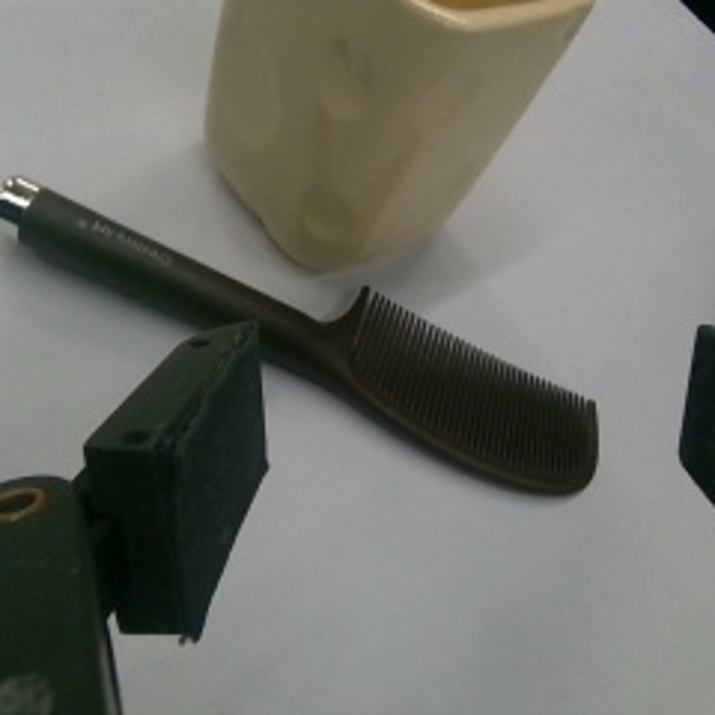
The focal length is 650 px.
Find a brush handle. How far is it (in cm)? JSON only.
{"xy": [90, 245], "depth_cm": 19.4}
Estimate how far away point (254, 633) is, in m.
0.175
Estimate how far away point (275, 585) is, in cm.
18.3
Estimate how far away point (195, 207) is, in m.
0.236
